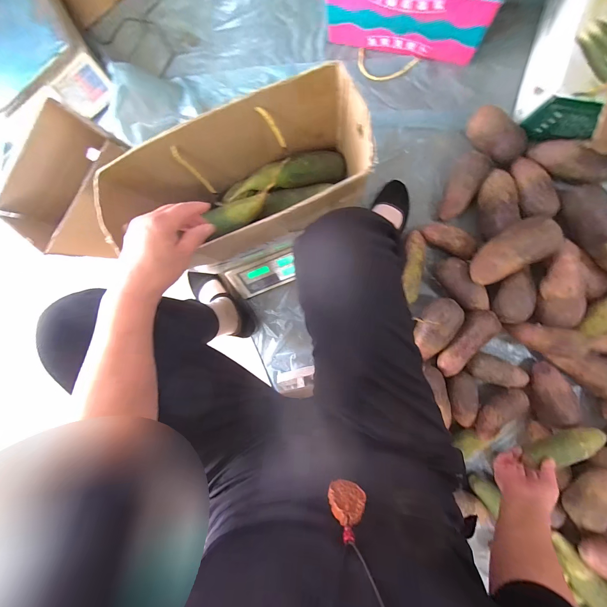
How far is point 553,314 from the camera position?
56.3cm

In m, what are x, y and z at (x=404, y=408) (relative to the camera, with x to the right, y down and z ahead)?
(0.121, 0.126, 0.318)

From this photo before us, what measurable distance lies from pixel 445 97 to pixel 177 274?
29.19 inches

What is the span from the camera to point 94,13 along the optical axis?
0.742m

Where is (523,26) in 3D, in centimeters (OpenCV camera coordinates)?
(48.5, -61.2, 58.5)

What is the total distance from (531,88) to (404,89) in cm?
26.2

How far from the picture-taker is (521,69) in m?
0.607

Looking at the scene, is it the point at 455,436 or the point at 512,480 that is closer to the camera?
the point at 512,480

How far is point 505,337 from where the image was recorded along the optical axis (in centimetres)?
64.7

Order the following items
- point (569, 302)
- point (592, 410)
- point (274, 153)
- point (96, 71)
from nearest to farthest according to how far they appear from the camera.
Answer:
point (274, 153)
point (569, 302)
point (592, 410)
point (96, 71)

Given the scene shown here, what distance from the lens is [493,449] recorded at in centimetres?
66.2

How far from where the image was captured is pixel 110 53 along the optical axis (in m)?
0.722

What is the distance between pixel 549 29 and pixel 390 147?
1.147ft

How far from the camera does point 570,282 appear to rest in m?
0.514

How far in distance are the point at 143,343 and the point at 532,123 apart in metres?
0.819

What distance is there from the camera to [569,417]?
56.7 centimetres

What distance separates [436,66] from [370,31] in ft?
0.595

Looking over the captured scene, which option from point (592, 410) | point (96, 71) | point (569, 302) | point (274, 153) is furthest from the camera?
point (96, 71)

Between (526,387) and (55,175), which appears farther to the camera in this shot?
(526,387)

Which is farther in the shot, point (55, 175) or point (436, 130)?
point (436, 130)

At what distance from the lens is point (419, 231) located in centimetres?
62.4

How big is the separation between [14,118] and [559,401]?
1.540 meters

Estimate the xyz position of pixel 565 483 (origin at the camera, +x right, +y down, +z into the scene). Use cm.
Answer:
(58.8, 40.3, 59.5)
